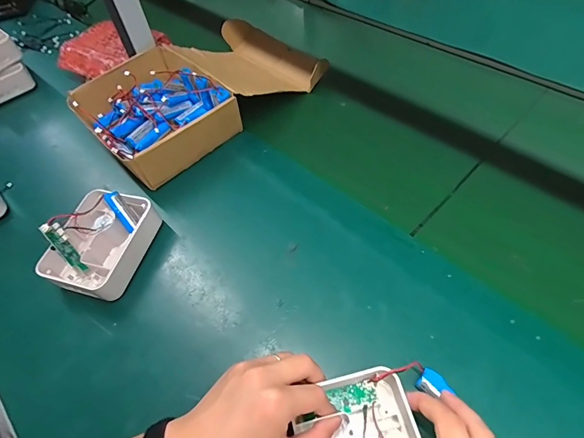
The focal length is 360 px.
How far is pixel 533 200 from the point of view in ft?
1.560

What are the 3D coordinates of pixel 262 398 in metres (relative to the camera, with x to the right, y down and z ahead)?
(-0.022, 0.134, 0.269)

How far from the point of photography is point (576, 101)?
56.2 cm

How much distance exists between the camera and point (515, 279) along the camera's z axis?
41.1cm

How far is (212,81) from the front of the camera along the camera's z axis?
539mm

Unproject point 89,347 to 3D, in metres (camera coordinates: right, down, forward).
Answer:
(-0.227, 0.144, 0.405)

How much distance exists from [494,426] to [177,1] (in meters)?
1.149

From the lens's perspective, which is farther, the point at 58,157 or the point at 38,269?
the point at 58,157

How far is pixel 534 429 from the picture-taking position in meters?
0.314

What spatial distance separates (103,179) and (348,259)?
41.4 centimetres

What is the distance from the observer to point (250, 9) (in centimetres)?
105.0

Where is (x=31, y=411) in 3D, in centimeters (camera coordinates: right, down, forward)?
(-26.3, 19.5, 36.6)

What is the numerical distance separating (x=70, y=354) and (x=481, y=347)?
43.7cm

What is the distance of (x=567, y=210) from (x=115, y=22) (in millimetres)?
701

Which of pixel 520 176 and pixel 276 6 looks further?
pixel 276 6

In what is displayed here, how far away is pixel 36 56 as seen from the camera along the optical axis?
780mm

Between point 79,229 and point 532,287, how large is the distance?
0.542 metres

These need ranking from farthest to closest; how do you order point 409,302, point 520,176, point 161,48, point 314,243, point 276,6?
point 276,6
point 161,48
point 520,176
point 314,243
point 409,302

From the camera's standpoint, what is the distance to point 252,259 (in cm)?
44.2

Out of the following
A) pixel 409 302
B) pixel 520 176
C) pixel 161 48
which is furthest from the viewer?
pixel 161 48

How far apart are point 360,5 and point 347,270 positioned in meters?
0.670

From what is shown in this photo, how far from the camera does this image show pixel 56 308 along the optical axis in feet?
1.461

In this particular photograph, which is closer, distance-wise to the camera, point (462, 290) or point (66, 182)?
point (462, 290)
